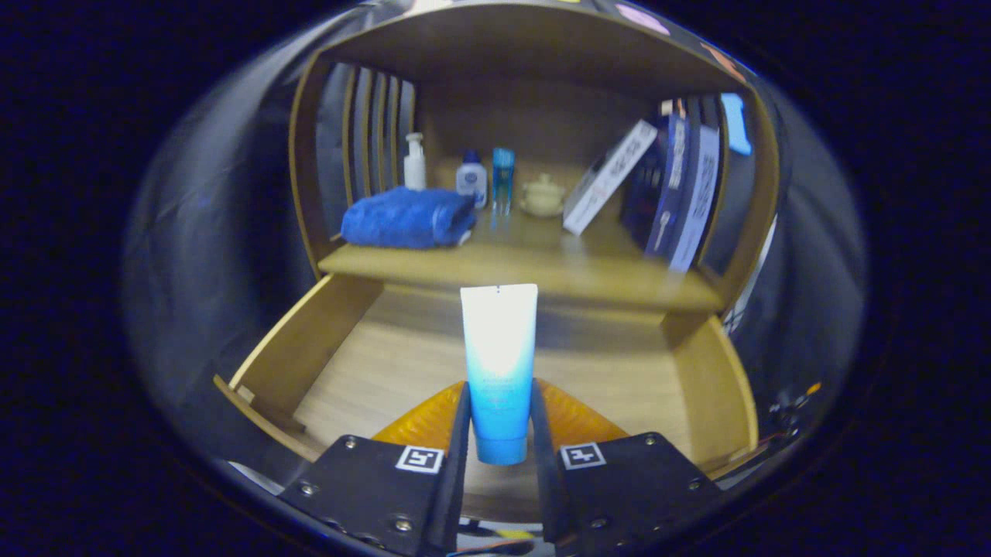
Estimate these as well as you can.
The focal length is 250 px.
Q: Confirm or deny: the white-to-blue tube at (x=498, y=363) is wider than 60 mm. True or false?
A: false
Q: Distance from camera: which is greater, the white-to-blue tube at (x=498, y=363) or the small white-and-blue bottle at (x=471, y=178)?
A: the small white-and-blue bottle
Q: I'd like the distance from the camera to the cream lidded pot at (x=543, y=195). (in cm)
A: 39.6 cm
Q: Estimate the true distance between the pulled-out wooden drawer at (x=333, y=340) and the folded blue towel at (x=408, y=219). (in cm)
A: 20.6 cm
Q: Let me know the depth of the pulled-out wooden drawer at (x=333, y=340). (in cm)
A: 27.7 cm
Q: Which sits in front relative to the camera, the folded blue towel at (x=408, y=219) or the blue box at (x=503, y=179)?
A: the folded blue towel
